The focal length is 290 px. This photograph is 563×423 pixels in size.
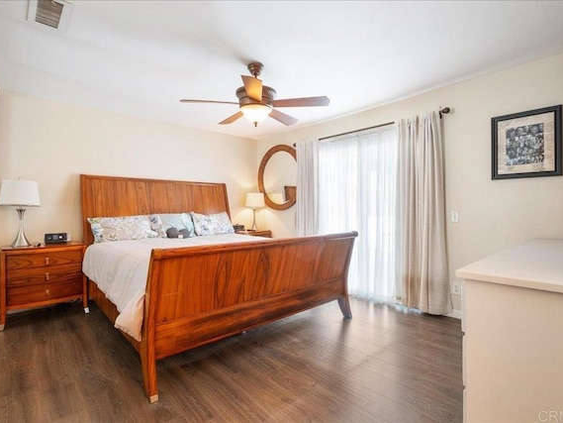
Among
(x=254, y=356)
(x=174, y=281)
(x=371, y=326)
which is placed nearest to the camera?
(x=174, y=281)

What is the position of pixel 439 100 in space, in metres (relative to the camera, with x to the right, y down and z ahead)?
(1.74, -1.22, 3.29)

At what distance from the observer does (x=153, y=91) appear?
331 cm

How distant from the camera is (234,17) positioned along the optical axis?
2040 millimetres

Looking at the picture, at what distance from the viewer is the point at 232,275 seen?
2.21m

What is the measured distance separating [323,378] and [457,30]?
2728 mm

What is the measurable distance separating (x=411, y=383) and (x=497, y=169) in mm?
2154

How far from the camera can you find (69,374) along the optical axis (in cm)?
208

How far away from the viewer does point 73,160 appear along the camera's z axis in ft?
12.1

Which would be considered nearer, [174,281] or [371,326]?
[174,281]

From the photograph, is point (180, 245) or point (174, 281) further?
point (180, 245)

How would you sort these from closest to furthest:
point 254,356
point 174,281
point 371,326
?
point 174,281 < point 254,356 < point 371,326

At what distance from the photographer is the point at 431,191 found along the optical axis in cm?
325

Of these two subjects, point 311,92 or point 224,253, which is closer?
point 224,253

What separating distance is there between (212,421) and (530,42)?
357 centimetres

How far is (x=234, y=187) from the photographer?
5.41 meters

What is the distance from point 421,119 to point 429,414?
2841 mm

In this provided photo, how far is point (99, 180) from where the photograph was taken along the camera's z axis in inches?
150

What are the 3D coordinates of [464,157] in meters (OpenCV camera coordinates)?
(1.91, -0.57, 3.13)

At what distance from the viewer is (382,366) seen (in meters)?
2.26

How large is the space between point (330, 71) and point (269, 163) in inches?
108

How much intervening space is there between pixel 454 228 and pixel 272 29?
8.69 feet

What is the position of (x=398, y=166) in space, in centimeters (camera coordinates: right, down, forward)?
(138, -53, 354)
